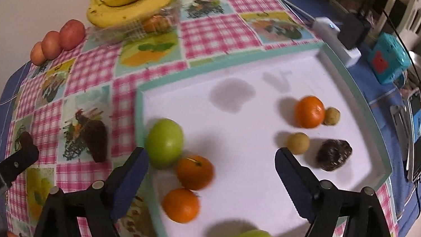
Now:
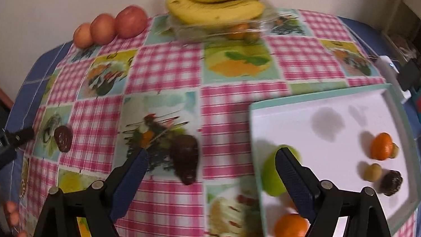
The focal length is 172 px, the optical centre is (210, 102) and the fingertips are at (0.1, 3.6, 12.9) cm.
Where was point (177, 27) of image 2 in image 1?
[96, 33]
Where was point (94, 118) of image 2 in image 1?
[46, 121]
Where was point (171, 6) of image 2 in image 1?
[90, 16]
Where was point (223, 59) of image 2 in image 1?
[134, 52]
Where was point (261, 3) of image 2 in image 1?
out of view
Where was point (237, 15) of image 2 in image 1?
[143, 10]
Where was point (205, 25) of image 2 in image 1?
[116, 25]
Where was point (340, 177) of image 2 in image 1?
[248, 151]
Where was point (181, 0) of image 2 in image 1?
[97, 9]
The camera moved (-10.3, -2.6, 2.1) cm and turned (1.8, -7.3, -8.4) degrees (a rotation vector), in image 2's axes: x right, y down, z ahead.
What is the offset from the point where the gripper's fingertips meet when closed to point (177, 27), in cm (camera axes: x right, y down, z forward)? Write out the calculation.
Same point in image 1: (96, 33)
Lens distortion: too large to triangulate
Depth by eye ≈ 25.1 cm
Right of the camera ≈ -5.3 cm
Down from the camera ≈ -11.9 cm
From the fingertips = (right, down, depth) - fingertips = (-5.3, -11.9, 25.1) - (0.1, 3.6, 12.9) = (-5.4, -15.5, 12.2) cm
Is that point where the fingertips would close? no
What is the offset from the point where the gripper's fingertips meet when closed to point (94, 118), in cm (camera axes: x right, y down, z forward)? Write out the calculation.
Same point in image 1: (46, 121)
Lens distortion: too large to triangulate
Depth by eye ≈ 23.3 cm
Right of the camera ≈ -18.8 cm
Down from the camera ≈ 2.5 cm
From the fingertips = (right, down, depth) - fingertips = (-18.8, 2.5, 23.3) - (0.1, 3.6, 12.9) = (-18.9, -1.1, 10.4) cm
Is that point where the fingertips would close? no
